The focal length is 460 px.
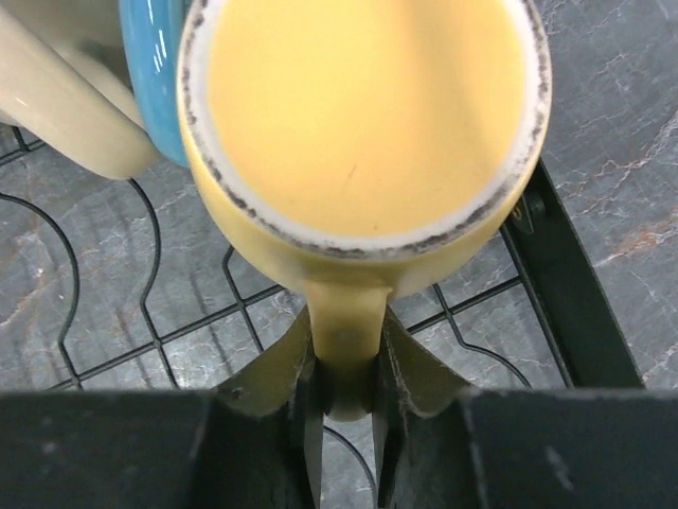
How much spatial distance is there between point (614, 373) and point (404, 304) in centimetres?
8.4

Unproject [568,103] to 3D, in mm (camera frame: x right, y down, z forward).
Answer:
(100, -65, 195)

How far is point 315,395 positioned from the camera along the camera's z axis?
0.291 ft

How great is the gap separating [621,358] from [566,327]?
28mm

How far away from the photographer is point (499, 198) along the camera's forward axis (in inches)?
2.81

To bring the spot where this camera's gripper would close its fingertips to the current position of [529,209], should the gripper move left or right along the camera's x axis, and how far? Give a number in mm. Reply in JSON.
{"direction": "right", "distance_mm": 54}

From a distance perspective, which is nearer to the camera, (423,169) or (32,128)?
(423,169)

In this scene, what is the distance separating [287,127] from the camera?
0.071 metres

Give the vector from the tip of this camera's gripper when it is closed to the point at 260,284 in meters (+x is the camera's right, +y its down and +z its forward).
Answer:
(-0.037, -0.004, 0.049)

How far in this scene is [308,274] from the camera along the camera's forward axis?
0.258 ft

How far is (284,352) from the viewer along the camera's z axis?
97mm

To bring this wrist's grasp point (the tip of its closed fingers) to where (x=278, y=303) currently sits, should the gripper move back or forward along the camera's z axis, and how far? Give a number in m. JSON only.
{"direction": "forward", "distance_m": 0.049}

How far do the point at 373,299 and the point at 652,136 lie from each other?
18.0 centimetres

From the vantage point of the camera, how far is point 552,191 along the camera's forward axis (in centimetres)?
12.8

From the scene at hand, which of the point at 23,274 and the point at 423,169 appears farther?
the point at 23,274

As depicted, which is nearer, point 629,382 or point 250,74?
point 250,74

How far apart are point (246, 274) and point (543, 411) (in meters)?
0.175

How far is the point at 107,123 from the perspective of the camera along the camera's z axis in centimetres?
11.7

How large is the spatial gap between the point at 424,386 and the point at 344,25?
2.38 inches

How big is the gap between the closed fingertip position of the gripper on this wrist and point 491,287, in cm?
7.7

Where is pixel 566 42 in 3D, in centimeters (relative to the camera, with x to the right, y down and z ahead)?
(9.9, -9.2, 19.5)

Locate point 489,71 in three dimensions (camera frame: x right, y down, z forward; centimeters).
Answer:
(2.4, -2.9, 7.2)

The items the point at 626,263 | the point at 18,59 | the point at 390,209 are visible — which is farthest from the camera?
the point at 626,263

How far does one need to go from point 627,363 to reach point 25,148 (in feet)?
0.804

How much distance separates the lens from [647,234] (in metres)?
0.193

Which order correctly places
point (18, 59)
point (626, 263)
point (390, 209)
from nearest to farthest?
point (390, 209), point (18, 59), point (626, 263)

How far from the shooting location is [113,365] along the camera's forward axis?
7.92 inches
